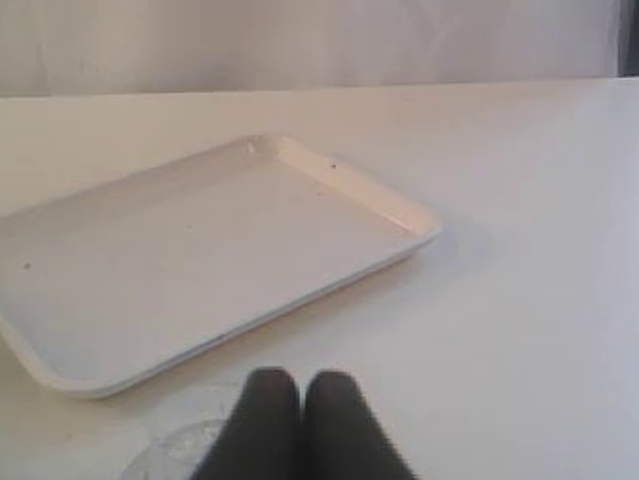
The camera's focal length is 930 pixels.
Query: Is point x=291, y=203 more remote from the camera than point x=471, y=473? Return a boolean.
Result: true
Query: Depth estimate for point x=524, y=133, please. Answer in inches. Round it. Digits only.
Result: 26
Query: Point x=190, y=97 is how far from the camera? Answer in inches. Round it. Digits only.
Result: 29
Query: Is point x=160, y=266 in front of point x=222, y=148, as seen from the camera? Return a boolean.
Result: true
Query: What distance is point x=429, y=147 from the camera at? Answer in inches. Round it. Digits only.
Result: 25
